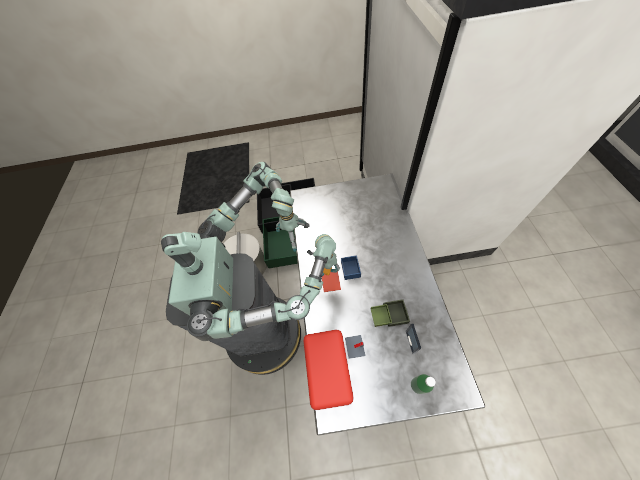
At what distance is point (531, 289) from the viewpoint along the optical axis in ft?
7.286

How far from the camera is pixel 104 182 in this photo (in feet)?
11.026

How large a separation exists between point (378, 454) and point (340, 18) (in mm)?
3720

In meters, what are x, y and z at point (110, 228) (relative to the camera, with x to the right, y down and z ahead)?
(-2.270, -0.125, 2.967)

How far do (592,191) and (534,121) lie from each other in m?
2.220

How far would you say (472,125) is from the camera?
3.885 ft

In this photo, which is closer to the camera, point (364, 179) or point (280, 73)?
point (364, 179)

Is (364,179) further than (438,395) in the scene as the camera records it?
Yes

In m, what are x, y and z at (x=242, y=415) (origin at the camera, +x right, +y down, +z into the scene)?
(-0.551, 1.248, 1.948)

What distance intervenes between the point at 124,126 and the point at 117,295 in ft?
6.983

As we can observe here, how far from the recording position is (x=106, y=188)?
3.302m

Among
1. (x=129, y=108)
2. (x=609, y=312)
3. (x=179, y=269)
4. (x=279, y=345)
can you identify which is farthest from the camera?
(x=129, y=108)

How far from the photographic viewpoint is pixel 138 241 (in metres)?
2.840

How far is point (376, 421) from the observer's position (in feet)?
3.769

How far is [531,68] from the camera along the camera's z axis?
1.003 meters

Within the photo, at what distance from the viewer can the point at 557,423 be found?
1765mm

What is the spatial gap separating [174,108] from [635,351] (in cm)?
477.9

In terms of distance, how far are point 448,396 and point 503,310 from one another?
133.6cm

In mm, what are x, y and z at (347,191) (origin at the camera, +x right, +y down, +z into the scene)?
(182, -321, 1814)

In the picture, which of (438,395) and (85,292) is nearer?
(438,395)

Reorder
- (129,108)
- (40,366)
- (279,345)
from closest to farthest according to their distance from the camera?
(279,345)
(40,366)
(129,108)

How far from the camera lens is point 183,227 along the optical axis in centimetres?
288.2

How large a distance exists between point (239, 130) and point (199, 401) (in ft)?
10.060
